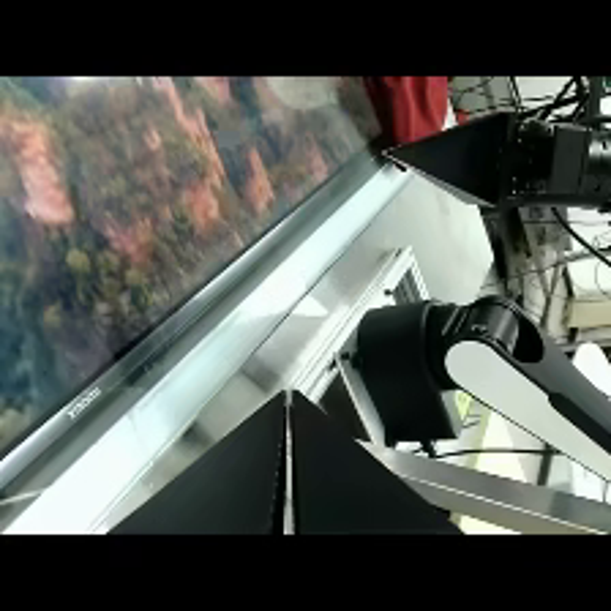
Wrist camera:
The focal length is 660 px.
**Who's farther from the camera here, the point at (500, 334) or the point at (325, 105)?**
The point at (325, 105) is deeper.

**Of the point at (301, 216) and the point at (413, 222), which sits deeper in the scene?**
The point at (413, 222) lies farther out.

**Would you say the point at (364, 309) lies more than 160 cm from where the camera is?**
nope

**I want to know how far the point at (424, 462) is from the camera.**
Depth: 45 cm.

